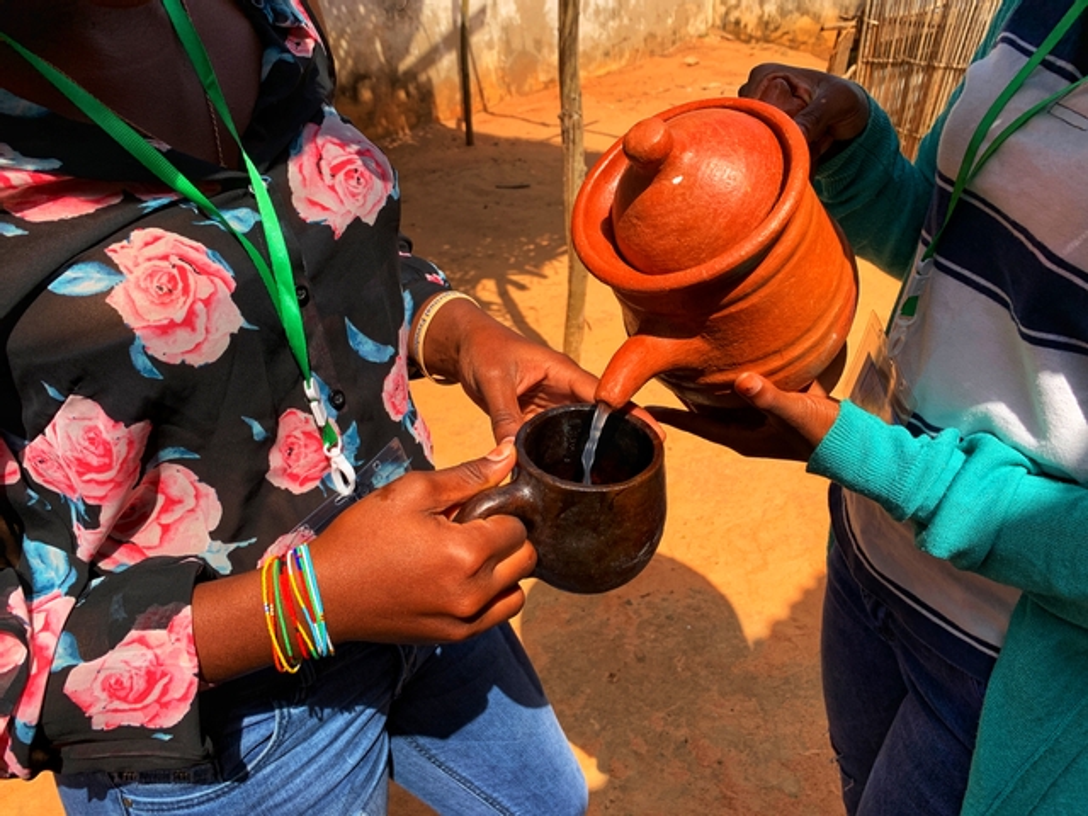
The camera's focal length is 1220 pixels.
Please, the length of the lanyard clip seen at (330,447) in cm? No need to be exact.

7

Looking at the dark brown ceramic mug, how wide is it in cm? No need to be exact.

11

For my lab report, what is the width of the terracotta clay pitcher in cm? No need to be exact.

17

How wide is the clay pitcher lid, for grasping purposes in cm? No need to be exact.

11

At what distance from the camera does the clay pitcher lid appear in cm? No need to be exact.

68

how far away is the plastic id badge holder seen at (364,487) from the terracotta clay pitcher seen at (714,255)
(in cm) No need to be exact.

26

